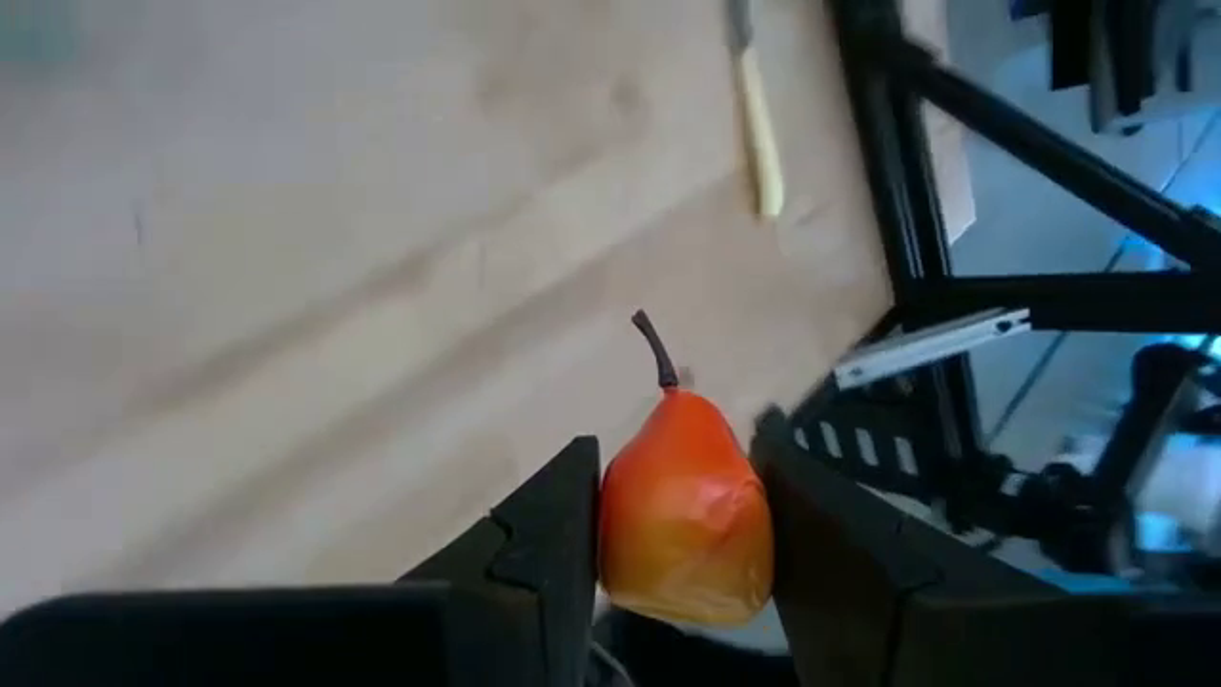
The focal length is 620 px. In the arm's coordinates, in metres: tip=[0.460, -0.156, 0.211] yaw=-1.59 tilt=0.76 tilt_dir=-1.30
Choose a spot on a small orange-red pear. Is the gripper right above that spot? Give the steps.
Small orange-red pear: at (682, 514)
Going straight down, the gripper lands at: (313, 341)
Error right in the image ~ -0.016 m (measured in the arm's xy plane; from this camera angle, the point appears right of the landing spot)
Error up in the image ~ 0.000 m
Image right, in the arm's axes = (cos(yaw), sin(yaw)) = (cos(-1.59), sin(-1.59)) = (-0.019, -1.000)
Image up, in the arm's axes = (-sin(yaw), cos(yaw)) = (1.000, -0.019)
Move = error right * image right + error up * image up = -0.016 * (-0.019, -1.000) + 0.000 * (1.000, -0.019) = (0.000, 0.016) m
Target = tip + move = (0.460, -0.156) + (0.000, 0.016) = (0.460, -0.140) m
Length of the move = sqrt(0.000**2 + 0.016**2) = 0.016 m
Lined up (within 0.02 m)? 0.016 < 0.02, so yes
